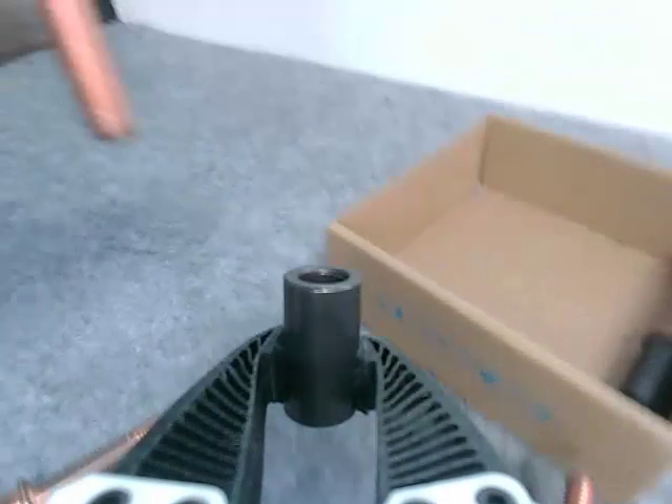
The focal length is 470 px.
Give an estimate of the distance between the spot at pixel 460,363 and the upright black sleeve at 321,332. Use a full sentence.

Measured in 3D, the distance from the spot at pixel 460,363 to the upright black sleeve at 321,332 is 111 millimetres.

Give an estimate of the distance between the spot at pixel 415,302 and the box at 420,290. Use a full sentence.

Measured in 3D, the distance from the spot at pixel 415,302 to the box at 420,290 is 9 millimetres.

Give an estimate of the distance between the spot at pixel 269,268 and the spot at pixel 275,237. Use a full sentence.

Measured in 3D, the distance from the spot at pixel 269,268 to the spot at pixel 275,237 is 28 millimetres.

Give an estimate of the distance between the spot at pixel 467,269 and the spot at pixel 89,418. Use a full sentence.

Measured in 3D, the distance from the spot at pixel 467,269 to the spot at pixel 89,418 is 200 millimetres.

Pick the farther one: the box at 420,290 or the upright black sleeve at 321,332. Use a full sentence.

Comparing the upright black sleeve at 321,332 and the box at 420,290, the more distant object is the box.

